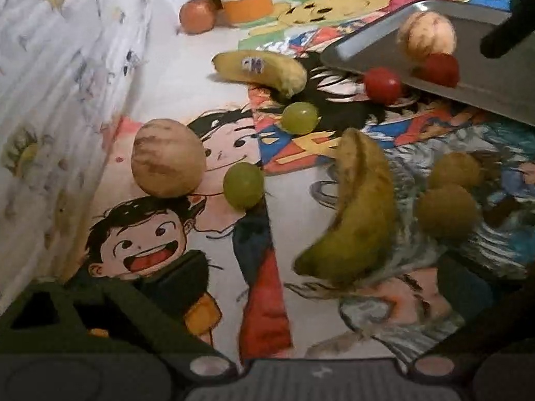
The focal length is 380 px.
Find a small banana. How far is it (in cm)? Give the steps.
Pixel: (262, 70)
Edge pixels: (256, 83), (265, 51)
Apparent size = sqrt((265 - 256)^2 + (83 - 51)^2) = 33 px
Physical size ≈ 3.1 cm
Distance = focal length * physical size / apparent size = 380 * 3.1 / 33 = 35.7 cm
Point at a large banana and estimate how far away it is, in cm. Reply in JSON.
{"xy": [355, 212], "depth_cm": 16.7}
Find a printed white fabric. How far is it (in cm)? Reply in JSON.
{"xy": [9, 36], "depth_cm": 14.6}
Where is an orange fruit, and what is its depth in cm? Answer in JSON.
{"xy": [197, 16], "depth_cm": 55.8}
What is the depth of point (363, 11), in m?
0.51
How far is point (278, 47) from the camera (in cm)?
43.8
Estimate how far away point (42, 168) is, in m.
0.17
